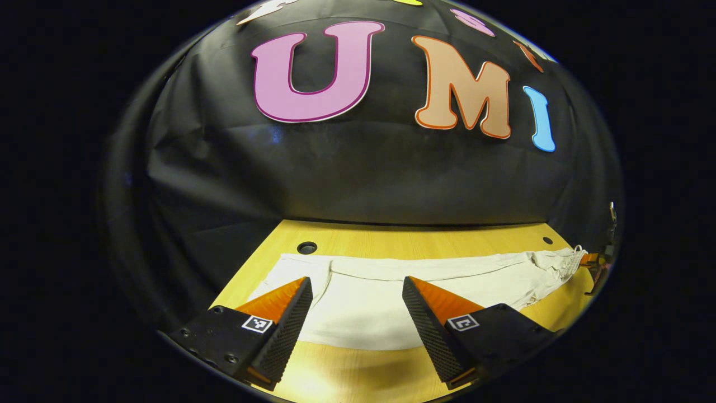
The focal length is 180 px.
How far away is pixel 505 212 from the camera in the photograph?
433mm

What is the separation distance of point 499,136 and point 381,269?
47.0cm

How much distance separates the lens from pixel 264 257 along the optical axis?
0.395 meters

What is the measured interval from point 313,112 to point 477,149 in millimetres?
387

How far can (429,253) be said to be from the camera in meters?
0.402

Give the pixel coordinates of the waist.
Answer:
[571, 260]

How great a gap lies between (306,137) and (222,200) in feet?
1.160

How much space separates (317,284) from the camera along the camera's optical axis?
1.059 feet

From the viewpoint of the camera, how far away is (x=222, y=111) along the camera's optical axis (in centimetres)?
30.0

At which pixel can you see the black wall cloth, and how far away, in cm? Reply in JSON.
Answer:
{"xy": [358, 168], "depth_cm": 40.0}

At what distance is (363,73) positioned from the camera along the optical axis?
0.259 meters

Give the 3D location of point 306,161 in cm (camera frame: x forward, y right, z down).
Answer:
(39.5, -12.0, -11.5)

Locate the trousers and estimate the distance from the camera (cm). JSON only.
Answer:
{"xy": [391, 291], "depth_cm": 30.2}

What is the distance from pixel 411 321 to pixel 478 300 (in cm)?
14.5

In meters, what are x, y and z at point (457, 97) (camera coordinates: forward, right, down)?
(0.277, 0.218, -0.267)

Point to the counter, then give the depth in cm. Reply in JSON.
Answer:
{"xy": [391, 235], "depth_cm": 48.6}

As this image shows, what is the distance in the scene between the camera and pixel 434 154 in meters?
0.364

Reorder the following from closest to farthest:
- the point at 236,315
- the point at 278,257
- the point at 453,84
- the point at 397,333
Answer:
the point at 236,315 → the point at 397,333 → the point at 453,84 → the point at 278,257

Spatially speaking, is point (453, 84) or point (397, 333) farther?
point (453, 84)

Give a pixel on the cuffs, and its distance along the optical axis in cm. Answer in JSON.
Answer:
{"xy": [296, 266], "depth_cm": 37.3}

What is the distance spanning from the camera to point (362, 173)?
0.408 metres

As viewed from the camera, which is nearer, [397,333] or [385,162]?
[397,333]
